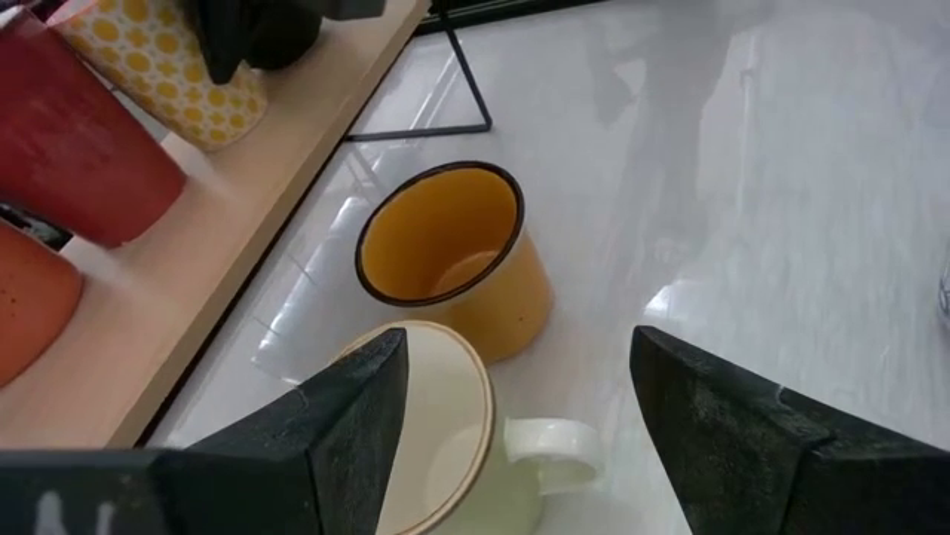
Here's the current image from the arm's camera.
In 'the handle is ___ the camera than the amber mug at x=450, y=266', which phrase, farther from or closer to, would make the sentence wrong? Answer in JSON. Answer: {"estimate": "farther from"}
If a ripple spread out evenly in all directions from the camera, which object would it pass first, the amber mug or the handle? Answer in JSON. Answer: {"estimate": "the handle"}
